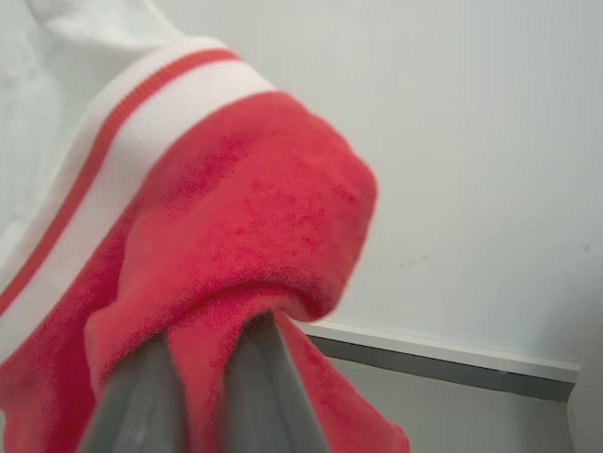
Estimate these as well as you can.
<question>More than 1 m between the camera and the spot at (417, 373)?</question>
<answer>No.</answer>
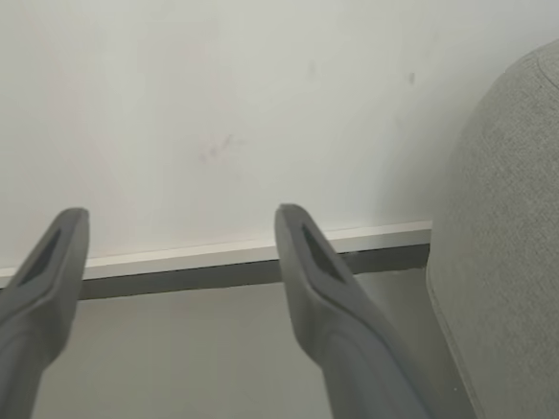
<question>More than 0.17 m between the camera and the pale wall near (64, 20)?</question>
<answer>Yes.</answer>
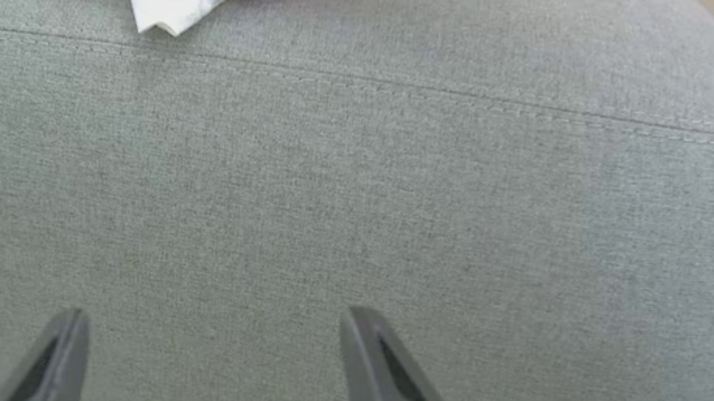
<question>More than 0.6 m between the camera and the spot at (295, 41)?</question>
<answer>No.</answer>
